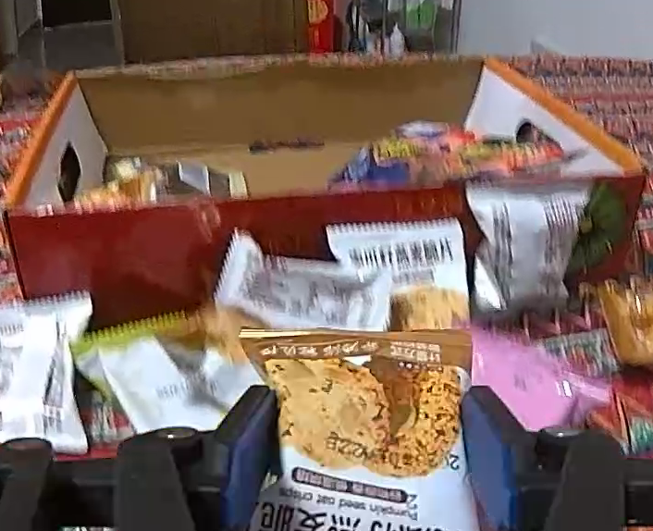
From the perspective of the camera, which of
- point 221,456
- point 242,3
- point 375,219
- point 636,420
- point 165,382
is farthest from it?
point 242,3

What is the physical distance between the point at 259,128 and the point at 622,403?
0.343m

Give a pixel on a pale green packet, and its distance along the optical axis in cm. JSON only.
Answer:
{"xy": [148, 369], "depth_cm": 25.0}

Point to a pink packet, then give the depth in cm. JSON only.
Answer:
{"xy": [527, 378], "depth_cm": 25.5}

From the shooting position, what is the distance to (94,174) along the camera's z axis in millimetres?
452

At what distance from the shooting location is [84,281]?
12.13 inches

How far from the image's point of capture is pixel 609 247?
1.189 ft

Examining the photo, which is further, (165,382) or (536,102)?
(536,102)

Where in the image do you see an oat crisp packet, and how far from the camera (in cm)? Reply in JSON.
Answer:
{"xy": [375, 448], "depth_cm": 15.0}

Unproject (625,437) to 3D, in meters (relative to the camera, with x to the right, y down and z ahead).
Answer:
(0.126, 0.074, 0.269)

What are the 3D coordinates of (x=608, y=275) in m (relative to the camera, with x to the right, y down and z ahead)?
(0.162, 0.007, 0.375)

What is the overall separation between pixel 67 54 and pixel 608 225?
4.013 meters

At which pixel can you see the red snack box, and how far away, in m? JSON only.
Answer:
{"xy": [133, 252], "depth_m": 0.304}

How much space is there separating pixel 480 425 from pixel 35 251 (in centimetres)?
23.3

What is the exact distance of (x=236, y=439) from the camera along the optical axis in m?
0.116

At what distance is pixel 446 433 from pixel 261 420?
47mm

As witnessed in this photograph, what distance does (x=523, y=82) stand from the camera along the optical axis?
475 mm

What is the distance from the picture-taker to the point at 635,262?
396 mm

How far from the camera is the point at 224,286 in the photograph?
0.978 feet

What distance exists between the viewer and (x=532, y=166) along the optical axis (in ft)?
1.111

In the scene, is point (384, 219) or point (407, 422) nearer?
point (407, 422)
